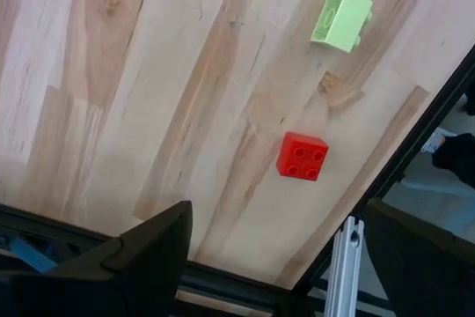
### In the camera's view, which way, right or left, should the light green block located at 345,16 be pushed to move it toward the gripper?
left

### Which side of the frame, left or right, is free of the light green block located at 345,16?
left

